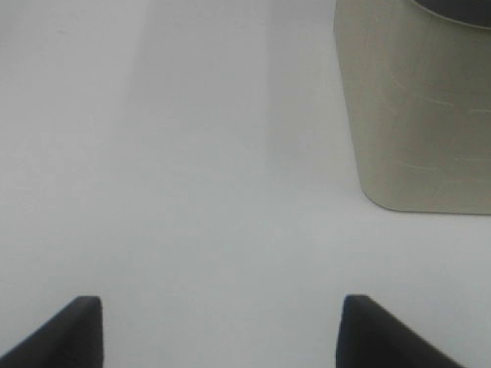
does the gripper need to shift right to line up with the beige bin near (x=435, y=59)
Yes
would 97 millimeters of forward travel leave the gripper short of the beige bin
Yes
